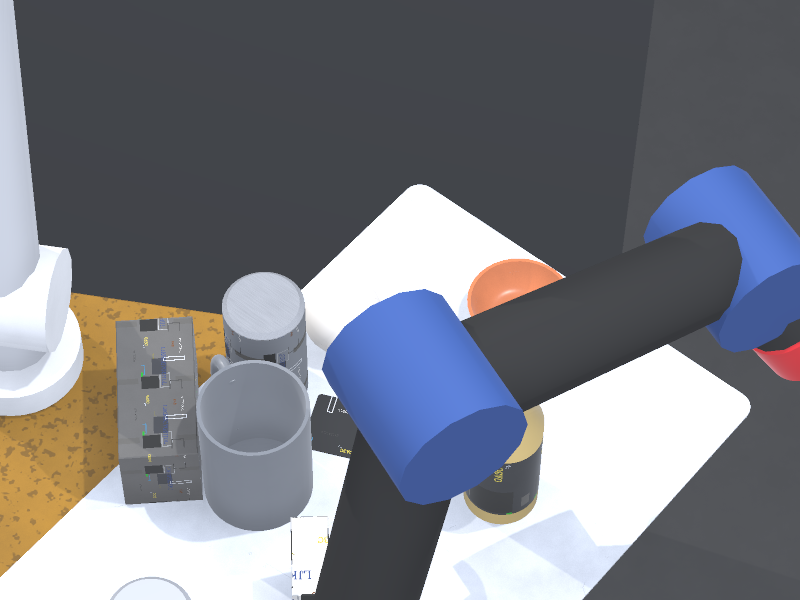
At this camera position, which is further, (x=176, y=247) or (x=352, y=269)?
(x=176, y=247)

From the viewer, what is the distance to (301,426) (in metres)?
2.04

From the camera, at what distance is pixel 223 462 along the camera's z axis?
2039 millimetres

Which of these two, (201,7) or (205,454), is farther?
(201,7)

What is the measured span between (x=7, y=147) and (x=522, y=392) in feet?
1.86

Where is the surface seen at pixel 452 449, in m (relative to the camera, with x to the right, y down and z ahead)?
(0.030, 0.086, 1.516)

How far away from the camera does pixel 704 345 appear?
3.26 metres

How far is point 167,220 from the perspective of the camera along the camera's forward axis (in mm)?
2748

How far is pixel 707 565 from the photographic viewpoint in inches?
121.21

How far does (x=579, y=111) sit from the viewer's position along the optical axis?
2.49 metres

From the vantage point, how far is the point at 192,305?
112.98 inches

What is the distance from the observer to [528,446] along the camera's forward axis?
2032 mm

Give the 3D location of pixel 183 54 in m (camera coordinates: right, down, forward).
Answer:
(-0.207, -0.235, 2.521)

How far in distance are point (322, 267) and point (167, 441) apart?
71.5 cm

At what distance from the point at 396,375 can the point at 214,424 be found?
0.61 metres

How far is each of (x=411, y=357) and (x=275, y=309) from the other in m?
0.58

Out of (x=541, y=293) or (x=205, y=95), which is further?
(x=205, y=95)
